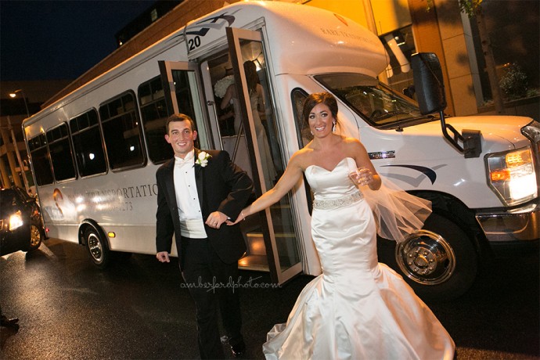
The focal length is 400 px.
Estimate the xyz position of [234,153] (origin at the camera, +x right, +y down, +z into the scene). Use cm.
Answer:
(-50, -37, 567)

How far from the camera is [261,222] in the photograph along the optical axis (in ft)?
13.1

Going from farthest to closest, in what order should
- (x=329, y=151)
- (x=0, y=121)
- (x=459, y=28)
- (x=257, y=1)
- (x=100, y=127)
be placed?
(x=0, y=121), (x=459, y=28), (x=100, y=127), (x=257, y=1), (x=329, y=151)

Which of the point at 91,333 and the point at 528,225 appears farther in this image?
the point at 91,333

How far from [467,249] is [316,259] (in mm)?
1440

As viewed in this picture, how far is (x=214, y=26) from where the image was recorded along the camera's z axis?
4.56 meters

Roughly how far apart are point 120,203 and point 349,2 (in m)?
8.52

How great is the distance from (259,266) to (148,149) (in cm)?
248

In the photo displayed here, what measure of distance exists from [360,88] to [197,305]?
116 inches

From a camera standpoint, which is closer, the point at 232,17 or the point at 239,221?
the point at 239,221

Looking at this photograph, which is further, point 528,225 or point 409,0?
point 409,0

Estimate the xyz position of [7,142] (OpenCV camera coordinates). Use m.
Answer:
(-24.60, -3.48, 37.75)

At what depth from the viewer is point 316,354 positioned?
2.99m

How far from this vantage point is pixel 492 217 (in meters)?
3.49

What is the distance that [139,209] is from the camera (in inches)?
245

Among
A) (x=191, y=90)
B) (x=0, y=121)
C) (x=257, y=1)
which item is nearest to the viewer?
(x=257, y=1)

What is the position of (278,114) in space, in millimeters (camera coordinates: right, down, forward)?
(85, -676, 4168)

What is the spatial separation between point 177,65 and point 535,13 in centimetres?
977

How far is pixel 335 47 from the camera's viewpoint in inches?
187

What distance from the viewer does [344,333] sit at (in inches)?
115

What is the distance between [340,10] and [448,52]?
10.4ft

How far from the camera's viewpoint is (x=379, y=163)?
3887mm

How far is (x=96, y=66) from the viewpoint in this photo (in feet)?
72.2
